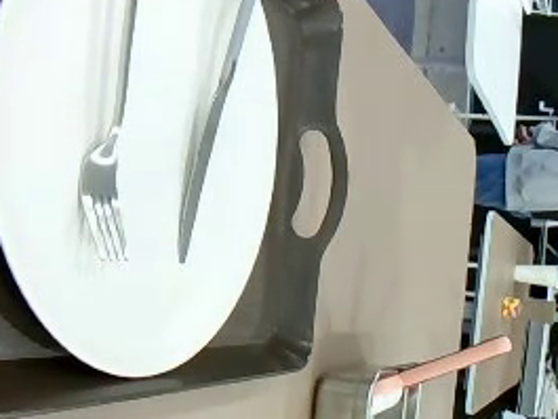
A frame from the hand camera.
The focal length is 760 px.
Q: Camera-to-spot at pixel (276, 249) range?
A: It's 561 millimeters away.
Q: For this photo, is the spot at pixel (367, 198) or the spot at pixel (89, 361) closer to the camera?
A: That's the spot at pixel (89, 361).
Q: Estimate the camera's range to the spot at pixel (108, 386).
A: I'd say 363 millimeters.
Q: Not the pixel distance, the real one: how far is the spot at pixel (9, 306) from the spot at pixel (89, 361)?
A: I get 45 millimeters.
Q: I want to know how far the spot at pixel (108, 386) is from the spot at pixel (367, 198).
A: Looks like 447 millimeters.
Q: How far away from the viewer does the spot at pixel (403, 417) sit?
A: About 786 millimeters.
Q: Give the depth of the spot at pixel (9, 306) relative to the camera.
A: Maybe 328 millimeters.
